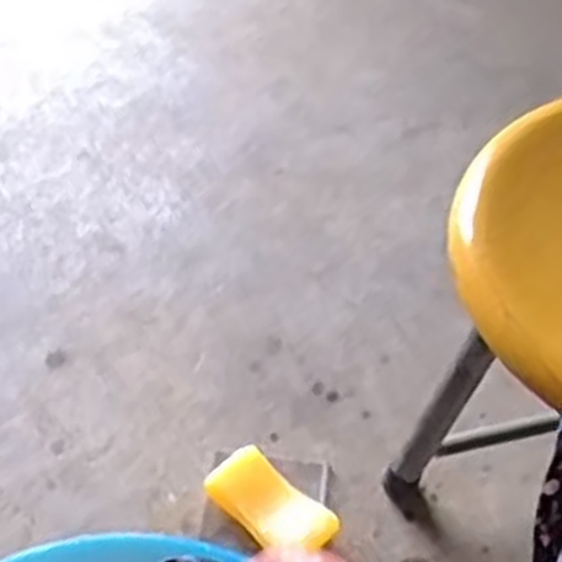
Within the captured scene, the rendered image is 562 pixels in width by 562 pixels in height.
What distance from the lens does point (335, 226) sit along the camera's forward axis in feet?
3.44

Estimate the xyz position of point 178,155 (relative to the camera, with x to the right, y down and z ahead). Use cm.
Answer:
(-11.6, -14.2, 110.6)

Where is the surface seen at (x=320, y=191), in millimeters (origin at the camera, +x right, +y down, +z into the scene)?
(43, -98, 1069)

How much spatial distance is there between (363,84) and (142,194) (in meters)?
0.32

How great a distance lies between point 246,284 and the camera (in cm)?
98.4

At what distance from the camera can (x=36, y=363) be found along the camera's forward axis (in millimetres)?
922

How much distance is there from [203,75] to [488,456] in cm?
58.3

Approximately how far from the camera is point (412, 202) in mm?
1088

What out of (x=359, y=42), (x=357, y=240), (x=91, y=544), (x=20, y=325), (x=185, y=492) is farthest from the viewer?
(x=359, y=42)

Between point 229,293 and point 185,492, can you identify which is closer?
point 185,492

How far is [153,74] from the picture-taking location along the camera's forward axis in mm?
1199

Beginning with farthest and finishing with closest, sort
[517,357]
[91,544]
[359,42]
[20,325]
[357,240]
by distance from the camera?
[359,42], [357,240], [20,325], [91,544], [517,357]

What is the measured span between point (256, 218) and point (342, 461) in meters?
0.29

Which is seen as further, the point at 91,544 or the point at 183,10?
the point at 183,10

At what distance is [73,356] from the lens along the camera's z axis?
0.93 m

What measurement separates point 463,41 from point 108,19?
45.6cm

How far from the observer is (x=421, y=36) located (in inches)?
50.08

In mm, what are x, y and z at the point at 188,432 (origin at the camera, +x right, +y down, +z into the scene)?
(-83, 135, 881)

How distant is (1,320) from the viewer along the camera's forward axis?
3.116 ft

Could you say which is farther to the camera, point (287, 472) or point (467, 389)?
point (287, 472)

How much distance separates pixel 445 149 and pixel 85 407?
1.681 ft

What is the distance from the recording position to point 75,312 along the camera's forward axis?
37.60 inches

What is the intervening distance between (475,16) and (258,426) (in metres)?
0.67
